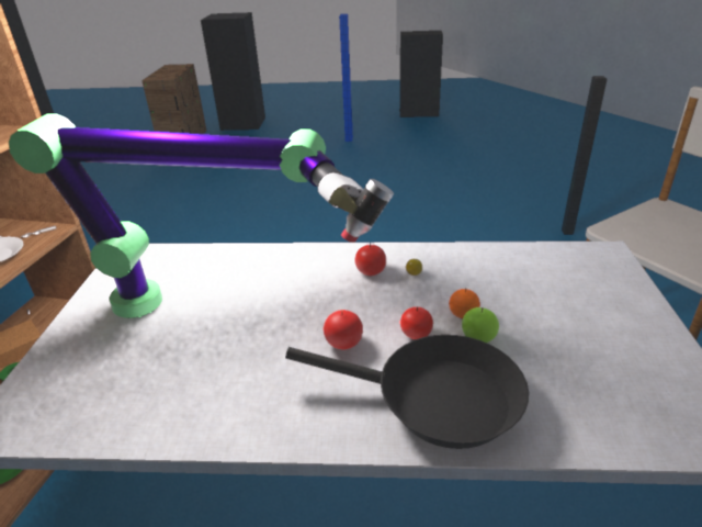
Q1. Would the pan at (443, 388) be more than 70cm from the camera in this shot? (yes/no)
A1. yes

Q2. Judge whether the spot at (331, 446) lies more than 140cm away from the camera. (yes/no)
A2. no

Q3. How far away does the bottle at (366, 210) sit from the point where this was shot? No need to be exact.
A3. 96cm

